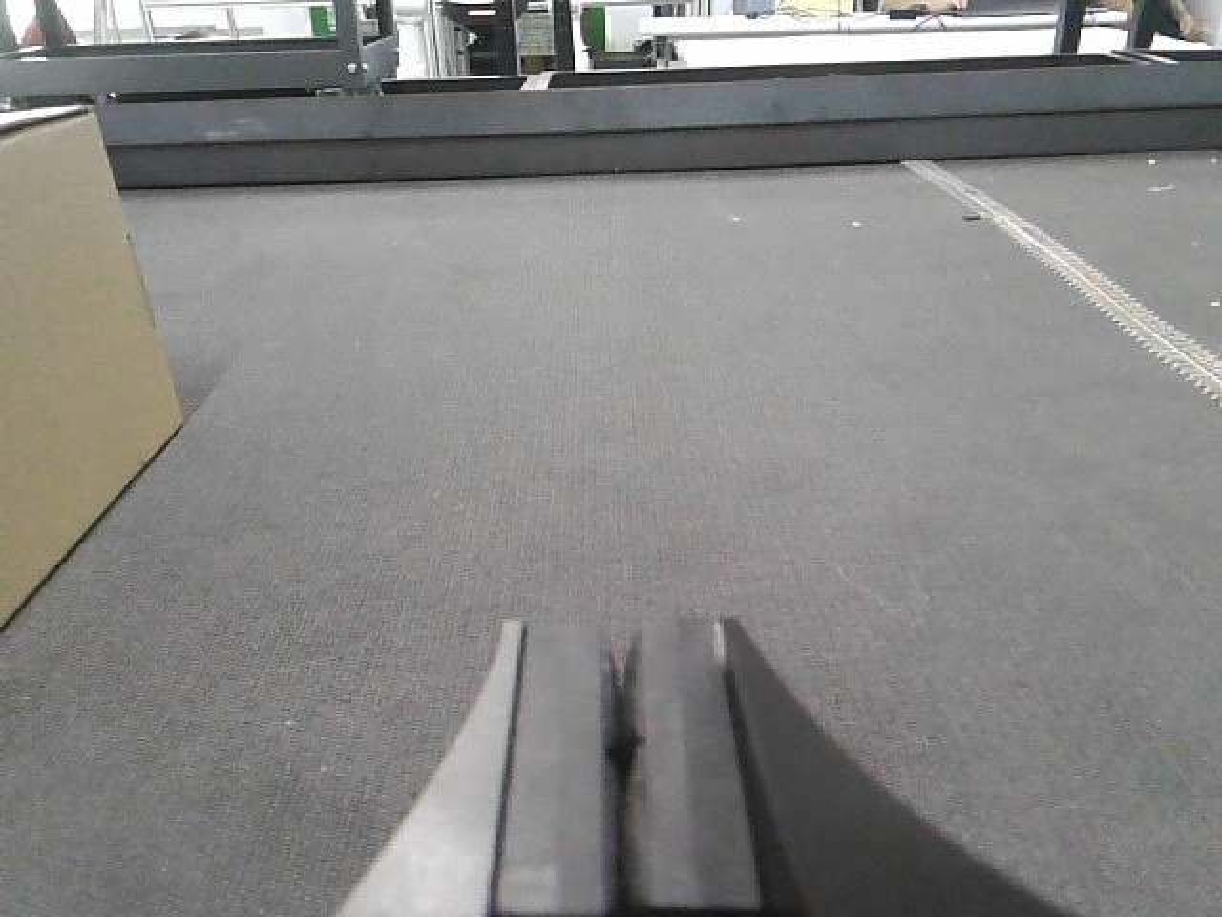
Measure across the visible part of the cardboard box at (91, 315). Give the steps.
Actual size ≈ 17.9 cm
Endpoints: (91, 111), (91, 528)
Size in pixels = 528 - 111 = 417 px
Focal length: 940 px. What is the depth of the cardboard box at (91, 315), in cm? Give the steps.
Distance from the camera = focal length · actual size / size in pixels = 940 · 17.9 / 417 = 40.4 cm
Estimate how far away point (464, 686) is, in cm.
31.5
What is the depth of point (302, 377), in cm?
53.8
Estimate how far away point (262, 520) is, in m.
0.40
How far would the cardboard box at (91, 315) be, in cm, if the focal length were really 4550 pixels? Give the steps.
Distance from the camera = focal length · actual size / size in pixels = 4550 · 17.9 / 417 = 195.3 cm
